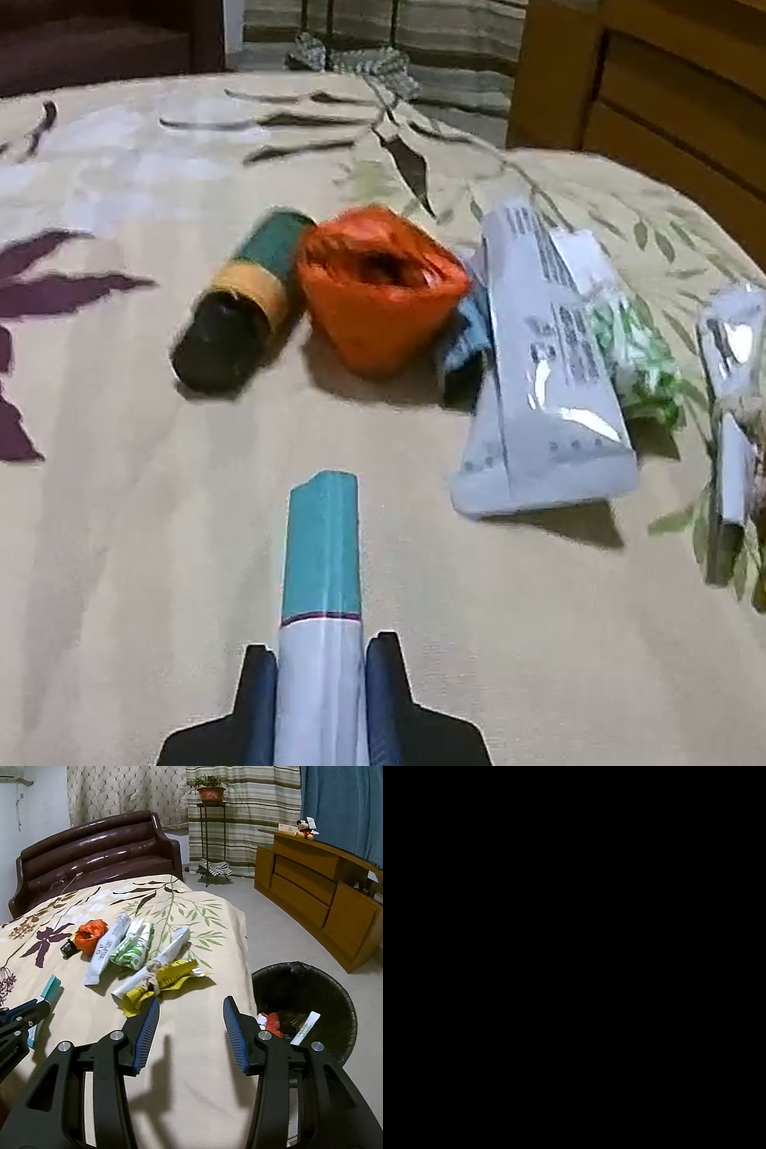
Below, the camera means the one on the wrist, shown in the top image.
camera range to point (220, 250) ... 241 millimeters.
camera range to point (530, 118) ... 1838 millimeters.
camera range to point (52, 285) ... 216 millimeters.
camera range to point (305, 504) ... 134 millimeters.
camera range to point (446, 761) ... 82 millimeters.
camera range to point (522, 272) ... 192 millimeters.
